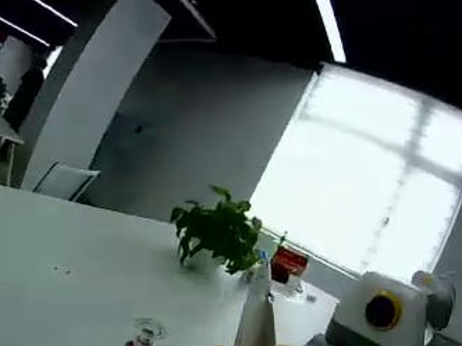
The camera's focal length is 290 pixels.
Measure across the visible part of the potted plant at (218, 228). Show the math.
Real size: about 34.4 cm
Edge pixels: (176, 225), (258, 232)
Apparent size = sqrt((258 - 176)^2 + (232 - 225)^2) = 82 px
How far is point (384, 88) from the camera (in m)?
2.528
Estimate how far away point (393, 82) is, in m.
2.461
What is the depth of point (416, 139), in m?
2.345
